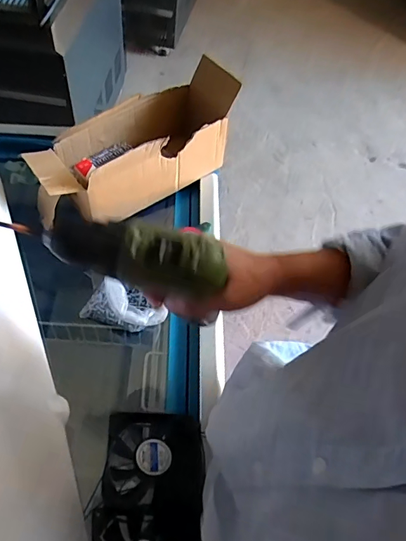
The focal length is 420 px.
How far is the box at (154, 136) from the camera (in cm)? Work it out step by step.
Edge pixels: (37, 198), (241, 86)
Real span ≈ 42.3 cm
Span in the image = √((241 - 37)² + (198 - 86)²) = 233 px
Depth = focal length · real span / span in the image = 420 · 42.3 / 233 = 76.2 cm
